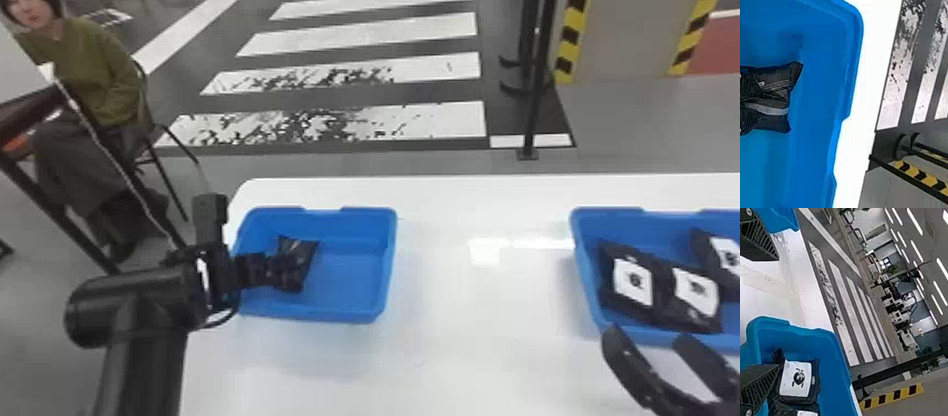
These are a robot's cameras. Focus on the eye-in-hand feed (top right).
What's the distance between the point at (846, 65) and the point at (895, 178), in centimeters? I'd say 247.1 cm.
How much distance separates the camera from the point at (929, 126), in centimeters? Estimated at 290.4 cm.
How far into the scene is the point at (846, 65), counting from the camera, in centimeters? The depth is 20.9 cm.
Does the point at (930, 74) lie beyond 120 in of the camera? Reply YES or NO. NO
